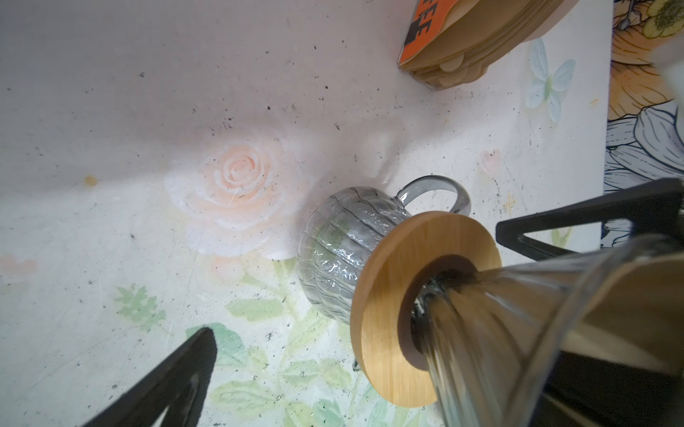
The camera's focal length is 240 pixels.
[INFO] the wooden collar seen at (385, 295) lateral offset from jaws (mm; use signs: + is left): -25
